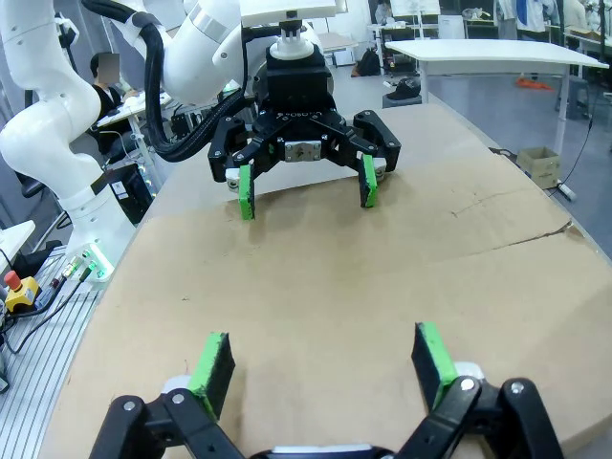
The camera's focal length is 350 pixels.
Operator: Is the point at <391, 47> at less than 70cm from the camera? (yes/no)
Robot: no
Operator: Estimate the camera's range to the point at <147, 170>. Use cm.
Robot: 230.5
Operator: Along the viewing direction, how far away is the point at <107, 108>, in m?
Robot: 2.353
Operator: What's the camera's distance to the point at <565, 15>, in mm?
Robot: 3005
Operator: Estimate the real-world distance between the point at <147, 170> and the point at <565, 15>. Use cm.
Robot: 542.2
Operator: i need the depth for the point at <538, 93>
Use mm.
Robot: 3311
